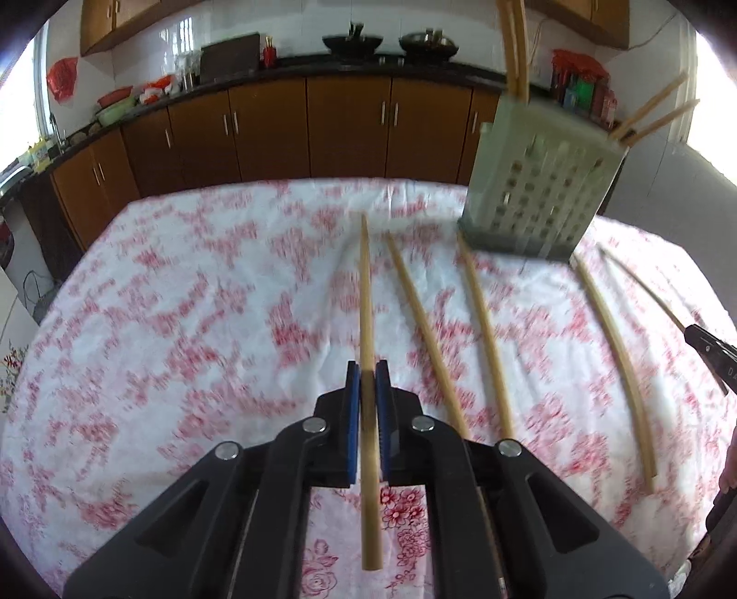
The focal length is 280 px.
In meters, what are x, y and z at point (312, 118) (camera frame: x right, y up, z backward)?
(-0.247, 0.838, -1.090)

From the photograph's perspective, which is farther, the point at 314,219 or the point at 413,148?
the point at 413,148

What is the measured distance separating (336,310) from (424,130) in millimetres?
1279

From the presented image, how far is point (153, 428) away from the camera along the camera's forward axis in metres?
0.123

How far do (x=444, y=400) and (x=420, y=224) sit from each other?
0.583 ft

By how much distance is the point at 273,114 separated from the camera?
1.055 meters

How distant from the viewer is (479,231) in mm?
234

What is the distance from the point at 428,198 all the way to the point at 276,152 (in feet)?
3.935

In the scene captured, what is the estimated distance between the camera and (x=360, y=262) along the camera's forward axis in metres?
0.219

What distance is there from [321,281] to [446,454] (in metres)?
0.165

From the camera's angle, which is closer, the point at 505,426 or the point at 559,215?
the point at 505,426

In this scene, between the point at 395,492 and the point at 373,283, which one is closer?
the point at 395,492

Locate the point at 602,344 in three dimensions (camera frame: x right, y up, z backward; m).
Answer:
(0.200, -0.037, -0.177)

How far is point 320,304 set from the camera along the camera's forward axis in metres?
0.195

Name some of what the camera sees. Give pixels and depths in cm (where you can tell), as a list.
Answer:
- pale green perforated utensil holder (544, 194): 19.4 cm
- long bamboo chopstick (366, 295)

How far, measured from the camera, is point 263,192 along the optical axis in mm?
309

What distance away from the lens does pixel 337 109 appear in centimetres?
106.5

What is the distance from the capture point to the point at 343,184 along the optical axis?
12.73 inches
